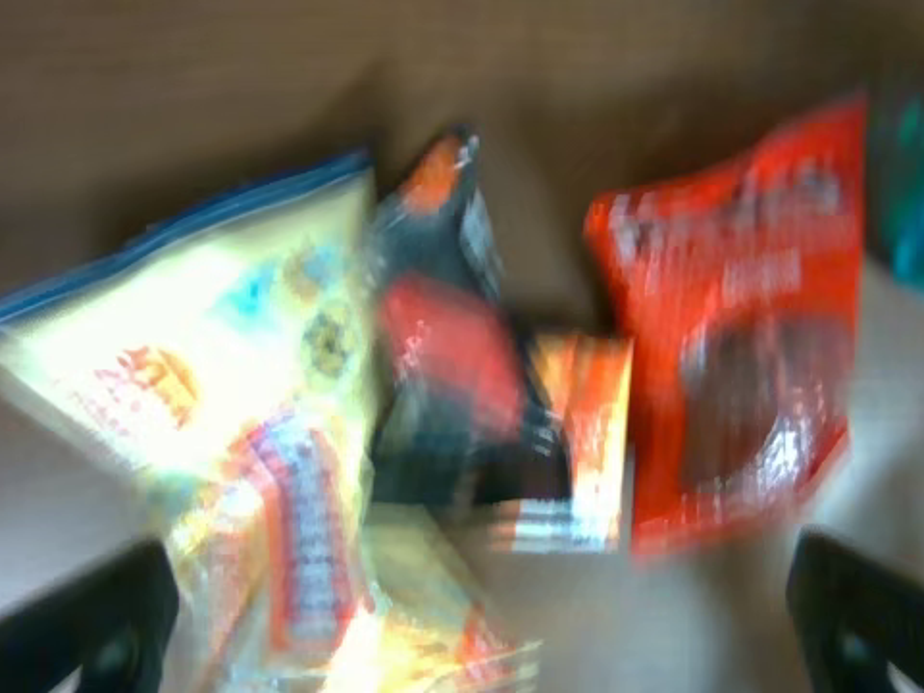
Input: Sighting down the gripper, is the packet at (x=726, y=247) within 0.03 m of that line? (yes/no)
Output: no
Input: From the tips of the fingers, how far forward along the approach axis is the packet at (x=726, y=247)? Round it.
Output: 14 cm
